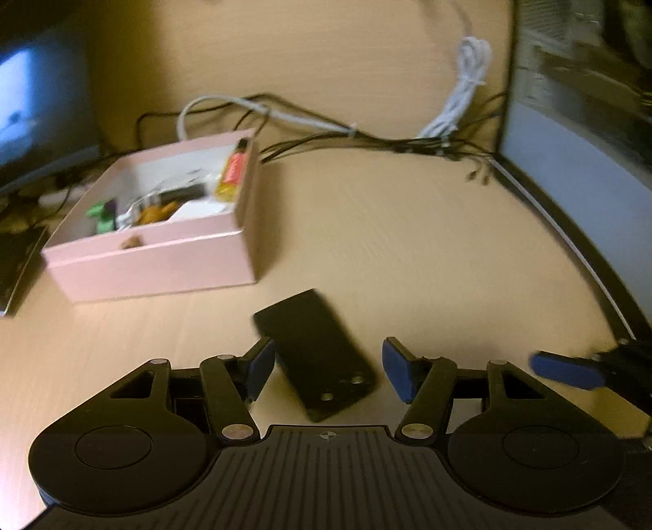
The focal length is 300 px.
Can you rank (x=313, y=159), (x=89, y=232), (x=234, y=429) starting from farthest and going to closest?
(x=313, y=159) → (x=89, y=232) → (x=234, y=429)

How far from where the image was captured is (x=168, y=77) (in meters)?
0.349

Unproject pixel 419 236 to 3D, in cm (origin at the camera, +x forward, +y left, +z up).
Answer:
(28.5, -9.0, 3.1)

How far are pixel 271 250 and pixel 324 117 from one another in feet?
0.823

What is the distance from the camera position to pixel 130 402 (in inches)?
2.51

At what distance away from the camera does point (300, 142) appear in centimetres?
42.8

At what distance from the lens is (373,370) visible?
0.171 m

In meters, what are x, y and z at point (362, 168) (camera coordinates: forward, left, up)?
(0.396, -0.049, 0.135)

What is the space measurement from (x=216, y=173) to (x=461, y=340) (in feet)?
1.060

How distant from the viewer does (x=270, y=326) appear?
0.196 m

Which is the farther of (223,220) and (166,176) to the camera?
(166,176)

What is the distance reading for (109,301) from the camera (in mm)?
232

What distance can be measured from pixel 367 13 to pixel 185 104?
0.301m

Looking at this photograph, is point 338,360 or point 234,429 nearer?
point 234,429

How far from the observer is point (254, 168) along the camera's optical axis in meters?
0.303

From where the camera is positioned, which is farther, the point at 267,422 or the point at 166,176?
the point at 166,176

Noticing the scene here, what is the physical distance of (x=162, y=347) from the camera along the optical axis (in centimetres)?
19.9

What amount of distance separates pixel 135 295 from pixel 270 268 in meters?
0.127

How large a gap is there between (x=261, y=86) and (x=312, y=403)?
16.30 inches

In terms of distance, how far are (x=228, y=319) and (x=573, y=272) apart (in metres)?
0.334

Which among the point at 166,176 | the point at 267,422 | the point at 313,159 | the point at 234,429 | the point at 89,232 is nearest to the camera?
the point at 234,429

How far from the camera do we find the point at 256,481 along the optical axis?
1.83 inches

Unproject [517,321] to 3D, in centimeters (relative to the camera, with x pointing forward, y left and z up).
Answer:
(20.6, -15.2, -4.2)
